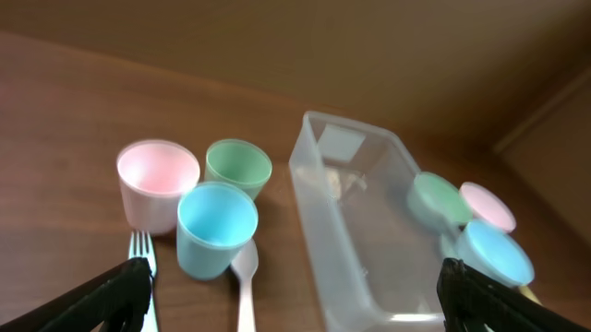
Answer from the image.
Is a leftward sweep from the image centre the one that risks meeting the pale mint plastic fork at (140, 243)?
yes
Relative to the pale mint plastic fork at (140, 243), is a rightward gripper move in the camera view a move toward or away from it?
away from
